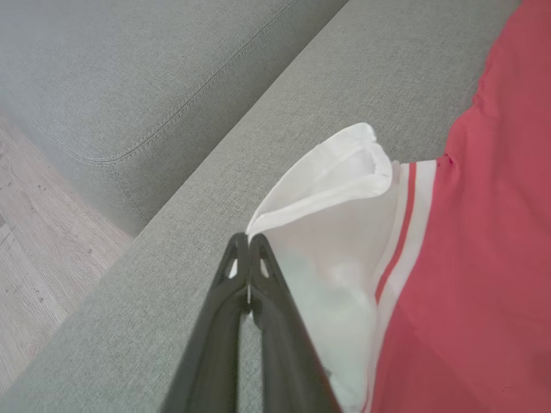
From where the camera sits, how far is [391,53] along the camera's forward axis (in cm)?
25.9

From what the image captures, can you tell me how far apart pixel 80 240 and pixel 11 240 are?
0.251 m

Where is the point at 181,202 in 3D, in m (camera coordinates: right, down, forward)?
(-0.082, -0.004, 0.238)

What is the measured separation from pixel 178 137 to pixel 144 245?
17.1cm

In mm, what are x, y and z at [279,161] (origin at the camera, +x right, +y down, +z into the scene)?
(3, -36, 224)

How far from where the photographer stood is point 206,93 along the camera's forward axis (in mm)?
357

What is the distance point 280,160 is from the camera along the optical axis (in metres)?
0.224

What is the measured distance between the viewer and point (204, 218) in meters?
0.215

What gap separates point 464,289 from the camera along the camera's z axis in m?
0.143

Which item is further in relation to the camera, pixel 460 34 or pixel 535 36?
pixel 460 34

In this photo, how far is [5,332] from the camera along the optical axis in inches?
22.94

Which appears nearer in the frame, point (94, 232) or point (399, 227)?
point (399, 227)

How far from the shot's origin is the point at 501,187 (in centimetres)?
16.4

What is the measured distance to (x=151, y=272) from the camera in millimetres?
201

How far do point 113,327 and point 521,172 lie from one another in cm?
27.5

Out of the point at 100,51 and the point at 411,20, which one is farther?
the point at 100,51
